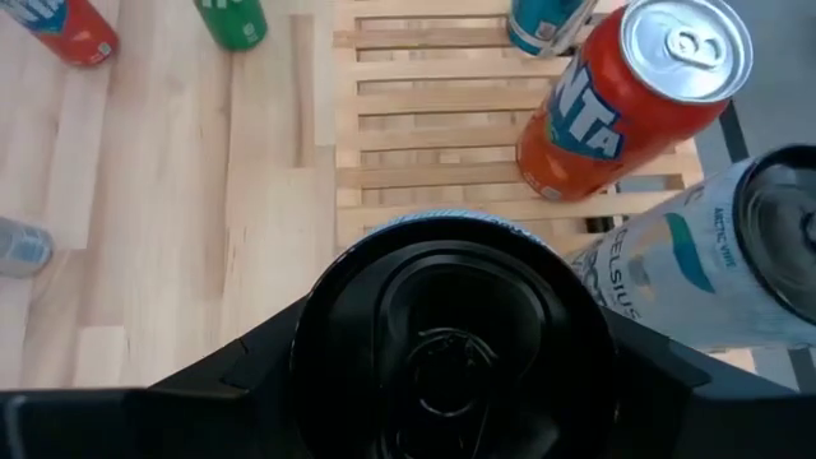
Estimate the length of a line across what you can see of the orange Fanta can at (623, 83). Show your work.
Real size ≈ 6.2 cm
Edge pixels: (593, 31), (664, 151)
Size in the image = sqrt((664 - 593)^2 + (151 - 31)^2) = 139 px
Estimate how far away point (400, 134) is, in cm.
28.3
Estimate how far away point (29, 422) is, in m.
0.036
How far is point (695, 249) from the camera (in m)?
0.121
